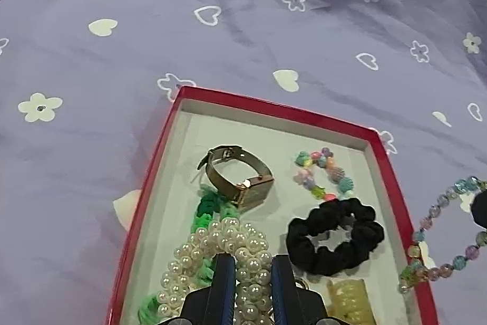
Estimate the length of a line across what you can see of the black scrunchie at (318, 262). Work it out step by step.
Real size: about 5.3 cm
Edges: (319, 206), (348, 269)
Apparent size = sqrt((348 - 319)^2 + (269 - 206)^2) = 69 px
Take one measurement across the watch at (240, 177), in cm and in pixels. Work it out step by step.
Real size: about 6.1 cm
Edges: (209, 151), (265, 198)
Apparent size = sqrt((265 - 209)^2 + (198 - 151)^2) = 73 px
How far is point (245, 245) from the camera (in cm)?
13.2
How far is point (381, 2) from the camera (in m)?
0.46
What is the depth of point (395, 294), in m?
0.23
